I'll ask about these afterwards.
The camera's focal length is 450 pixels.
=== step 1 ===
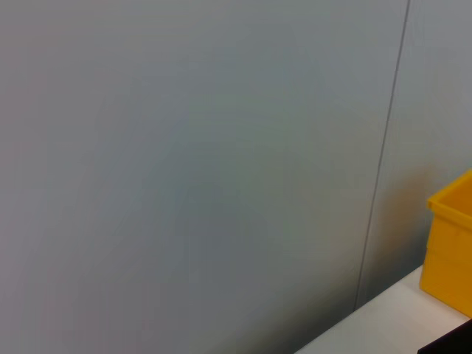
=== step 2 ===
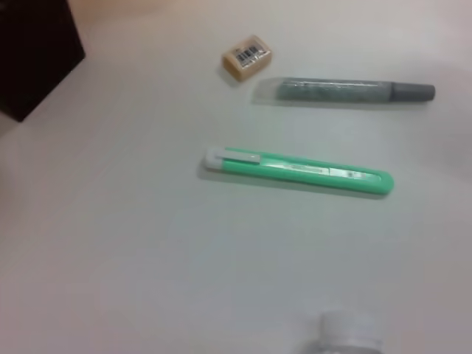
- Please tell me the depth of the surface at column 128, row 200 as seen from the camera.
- 28.9cm
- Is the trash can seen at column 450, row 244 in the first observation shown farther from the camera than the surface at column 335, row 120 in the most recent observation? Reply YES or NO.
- YES
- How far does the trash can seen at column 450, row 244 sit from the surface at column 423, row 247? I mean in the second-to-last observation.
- 20.0cm
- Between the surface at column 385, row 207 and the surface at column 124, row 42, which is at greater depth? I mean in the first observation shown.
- the surface at column 385, row 207
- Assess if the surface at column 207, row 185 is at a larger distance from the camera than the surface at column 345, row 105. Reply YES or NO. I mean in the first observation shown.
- NO
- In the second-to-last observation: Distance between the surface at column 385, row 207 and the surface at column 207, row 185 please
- 26.9cm
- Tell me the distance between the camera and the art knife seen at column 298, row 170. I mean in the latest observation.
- 29.5cm
